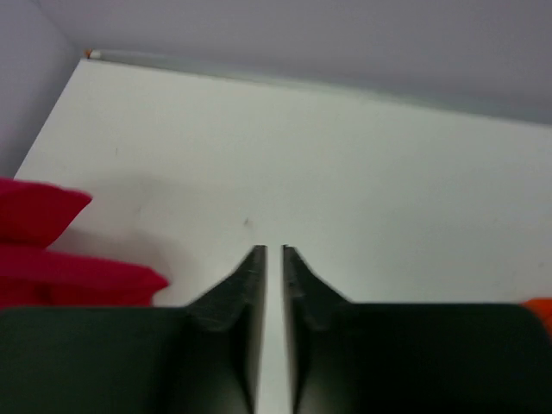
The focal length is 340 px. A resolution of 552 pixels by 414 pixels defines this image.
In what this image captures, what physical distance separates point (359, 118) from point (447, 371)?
1.915 feet

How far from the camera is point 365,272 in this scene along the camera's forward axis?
48.2cm

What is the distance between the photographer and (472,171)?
0.509 metres

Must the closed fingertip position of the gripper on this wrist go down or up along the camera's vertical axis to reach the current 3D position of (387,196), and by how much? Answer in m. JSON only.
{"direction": "up", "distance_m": 0.035}

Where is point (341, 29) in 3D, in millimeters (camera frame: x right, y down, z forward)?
(98, -249, 478)

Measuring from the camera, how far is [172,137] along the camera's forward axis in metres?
0.628

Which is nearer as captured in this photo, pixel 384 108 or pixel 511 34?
pixel 511 34

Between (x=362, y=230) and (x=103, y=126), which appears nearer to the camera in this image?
(x=362, y=230)

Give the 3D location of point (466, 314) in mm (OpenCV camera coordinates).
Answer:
(19, 11, 33)

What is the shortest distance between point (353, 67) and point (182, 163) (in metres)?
0.329

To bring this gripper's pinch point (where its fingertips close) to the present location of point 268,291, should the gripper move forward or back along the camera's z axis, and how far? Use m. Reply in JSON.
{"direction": "forward", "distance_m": 0.346}

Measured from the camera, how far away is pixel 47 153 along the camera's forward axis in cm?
66.8

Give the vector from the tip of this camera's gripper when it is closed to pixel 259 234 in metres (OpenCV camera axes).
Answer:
(-0.021, 0.024, 0.381)

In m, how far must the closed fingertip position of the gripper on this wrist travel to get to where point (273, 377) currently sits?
0.368

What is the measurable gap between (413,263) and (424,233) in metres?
0.048

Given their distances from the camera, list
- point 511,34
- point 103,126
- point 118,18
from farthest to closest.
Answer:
point 103,126 → point 118,18 → point 511,34

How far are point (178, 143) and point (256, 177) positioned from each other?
0.167 m

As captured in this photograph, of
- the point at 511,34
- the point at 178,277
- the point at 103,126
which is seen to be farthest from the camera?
the point at 103,126

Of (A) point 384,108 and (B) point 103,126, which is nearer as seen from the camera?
(A) point 384,108

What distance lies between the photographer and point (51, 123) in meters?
0.696

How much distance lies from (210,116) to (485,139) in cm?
46.3

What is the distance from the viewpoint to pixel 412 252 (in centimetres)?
48.0

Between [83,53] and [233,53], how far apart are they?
14.97 inches

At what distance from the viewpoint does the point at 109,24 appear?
619 millimetres

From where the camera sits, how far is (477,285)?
0.450 meters

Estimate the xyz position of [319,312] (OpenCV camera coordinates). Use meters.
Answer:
(0.010, 0.024, 0.076)

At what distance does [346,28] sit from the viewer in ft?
1.552
